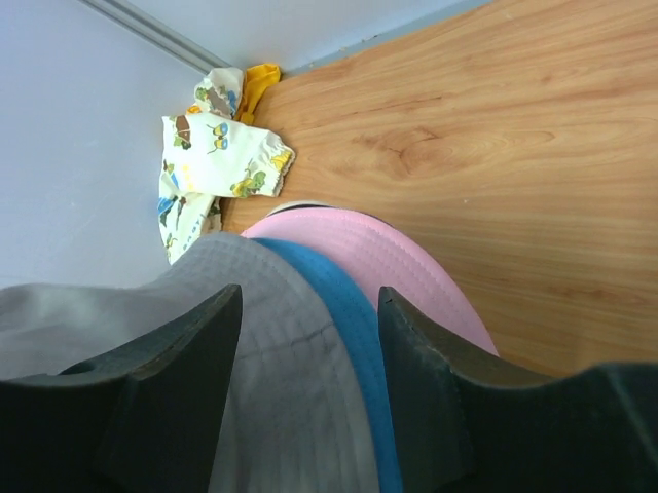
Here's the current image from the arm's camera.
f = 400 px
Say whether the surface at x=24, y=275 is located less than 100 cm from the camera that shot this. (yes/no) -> Yes.
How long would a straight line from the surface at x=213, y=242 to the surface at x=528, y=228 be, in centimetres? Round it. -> Around 22 cm.
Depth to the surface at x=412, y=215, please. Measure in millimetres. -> Around 381 mm.
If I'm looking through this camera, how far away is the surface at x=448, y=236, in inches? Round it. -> Around 14 in.
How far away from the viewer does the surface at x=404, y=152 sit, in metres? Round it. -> Around 0.41 m.
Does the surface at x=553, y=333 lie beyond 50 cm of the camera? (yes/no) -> No.
